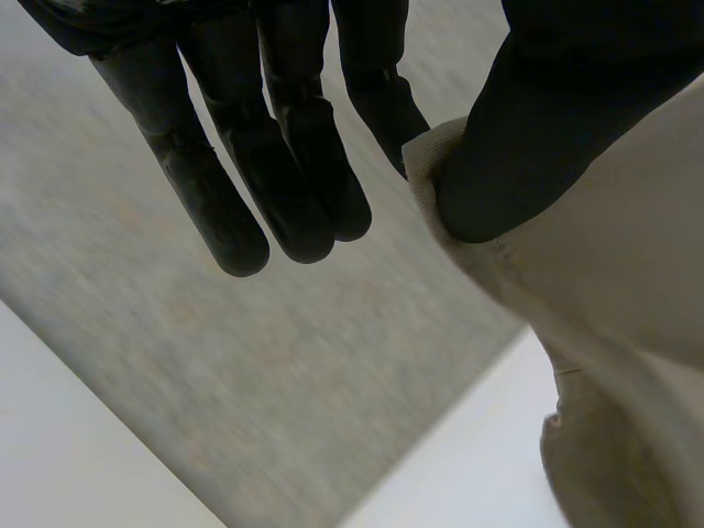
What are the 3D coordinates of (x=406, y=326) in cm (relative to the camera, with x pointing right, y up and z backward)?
(8.7, -9.6, -70.9)

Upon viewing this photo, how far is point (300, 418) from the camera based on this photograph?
0.686 metres

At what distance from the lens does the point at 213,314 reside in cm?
68.0

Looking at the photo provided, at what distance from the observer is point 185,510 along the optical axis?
0.623 meters

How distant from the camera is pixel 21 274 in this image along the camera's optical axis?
656 mm

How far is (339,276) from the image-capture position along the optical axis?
702mm

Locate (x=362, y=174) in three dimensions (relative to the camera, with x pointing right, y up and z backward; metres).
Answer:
(0.015, 0.154, -0.713)

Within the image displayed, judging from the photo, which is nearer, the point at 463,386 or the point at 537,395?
the point at 537,395

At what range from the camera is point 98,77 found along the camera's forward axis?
0.682 metres

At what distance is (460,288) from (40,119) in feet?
2.365

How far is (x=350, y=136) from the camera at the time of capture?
0.714 m

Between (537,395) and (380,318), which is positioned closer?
(537,395)

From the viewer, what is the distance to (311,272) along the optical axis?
0.698 meters

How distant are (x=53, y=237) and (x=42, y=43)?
30.6 cm

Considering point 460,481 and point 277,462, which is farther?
point 277,462

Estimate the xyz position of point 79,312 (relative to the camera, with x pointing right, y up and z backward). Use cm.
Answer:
(-42.2, -7.0, -66.2)

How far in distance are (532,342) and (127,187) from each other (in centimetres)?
68.5

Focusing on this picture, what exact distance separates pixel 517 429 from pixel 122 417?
572 mm

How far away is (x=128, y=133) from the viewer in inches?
26.70

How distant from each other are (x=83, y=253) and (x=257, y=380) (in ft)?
1.101

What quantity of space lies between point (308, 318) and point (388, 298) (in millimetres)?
134
